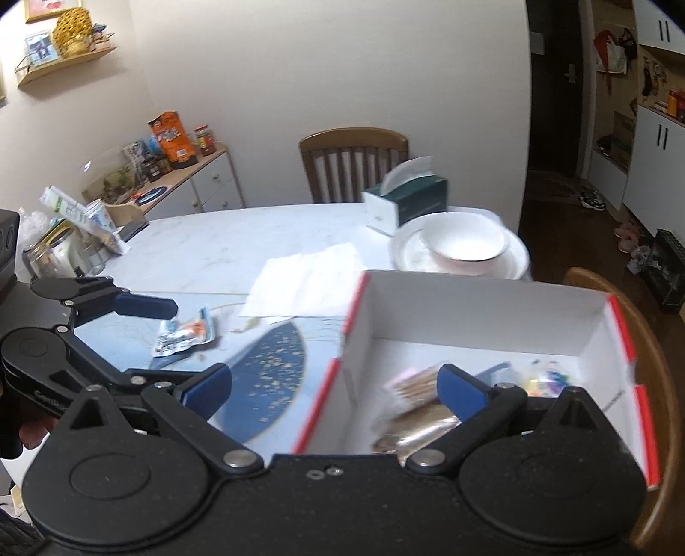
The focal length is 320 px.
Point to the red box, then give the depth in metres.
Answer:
(483, 325), 0.332 metres

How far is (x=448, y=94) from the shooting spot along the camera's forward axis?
979 mm

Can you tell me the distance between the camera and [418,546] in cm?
3.4

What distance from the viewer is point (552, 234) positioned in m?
1.740

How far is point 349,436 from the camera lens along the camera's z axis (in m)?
0.305

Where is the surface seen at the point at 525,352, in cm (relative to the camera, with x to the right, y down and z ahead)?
(23.4, 7.4, 33.7)

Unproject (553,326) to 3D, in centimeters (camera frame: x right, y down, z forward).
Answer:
(24.6, 3.8, 29.8)

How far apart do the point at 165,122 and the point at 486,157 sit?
1315 mm

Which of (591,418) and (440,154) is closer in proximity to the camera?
(591,418)

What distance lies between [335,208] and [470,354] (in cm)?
45.3

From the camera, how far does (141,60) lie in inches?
39.60

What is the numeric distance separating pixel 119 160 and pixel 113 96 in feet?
1.075

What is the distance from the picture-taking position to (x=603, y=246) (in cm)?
157.3

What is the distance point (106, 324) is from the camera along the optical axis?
0.513 m

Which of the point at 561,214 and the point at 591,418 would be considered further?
the point at 561,214

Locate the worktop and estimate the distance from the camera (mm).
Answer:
[239, 243], 637 mm

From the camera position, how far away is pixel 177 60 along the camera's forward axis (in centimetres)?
101.5

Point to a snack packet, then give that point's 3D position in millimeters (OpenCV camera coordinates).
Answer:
[184, 333], at (-228, 62, 441)

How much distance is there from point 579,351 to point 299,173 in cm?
128.3
